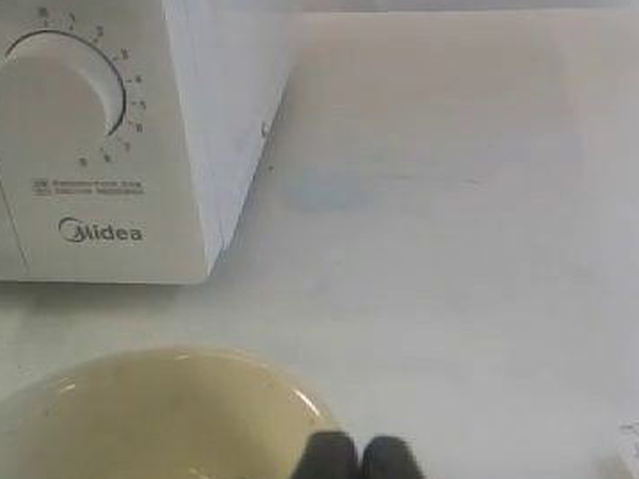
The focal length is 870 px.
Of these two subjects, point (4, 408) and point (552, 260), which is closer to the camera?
point (4, 408)

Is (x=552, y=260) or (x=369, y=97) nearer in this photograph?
(x=552, y=260)

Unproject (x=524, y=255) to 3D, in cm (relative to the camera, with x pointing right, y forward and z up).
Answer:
(10.5, 44.6, -0.8)

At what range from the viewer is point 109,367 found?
1.004 ft

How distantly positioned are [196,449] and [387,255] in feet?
0.549

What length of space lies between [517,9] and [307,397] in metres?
0.563

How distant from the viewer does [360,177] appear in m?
0.525

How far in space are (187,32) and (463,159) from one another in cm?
22.8

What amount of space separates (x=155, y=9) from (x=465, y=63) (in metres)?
0.367

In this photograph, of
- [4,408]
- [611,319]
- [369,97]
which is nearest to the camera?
[4,408]

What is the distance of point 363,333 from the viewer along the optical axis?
405mm

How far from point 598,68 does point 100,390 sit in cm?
45.5

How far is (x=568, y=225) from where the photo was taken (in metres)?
0.466

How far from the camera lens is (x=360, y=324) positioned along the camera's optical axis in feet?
1.346

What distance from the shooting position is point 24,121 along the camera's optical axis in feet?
1.124

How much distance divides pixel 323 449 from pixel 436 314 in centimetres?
30.9

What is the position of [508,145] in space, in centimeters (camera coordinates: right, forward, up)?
(11.8, 54.4, 5.9)

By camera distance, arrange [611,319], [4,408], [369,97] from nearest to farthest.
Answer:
[4,408] → [611,319] → [369,97]

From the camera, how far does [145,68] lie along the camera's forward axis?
1.122ft

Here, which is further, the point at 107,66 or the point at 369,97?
the point at 369,97

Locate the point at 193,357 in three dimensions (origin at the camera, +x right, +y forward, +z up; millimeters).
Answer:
(-45, 314, -42)

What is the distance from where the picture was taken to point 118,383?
1.015 feet

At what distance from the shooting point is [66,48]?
33.1 cm
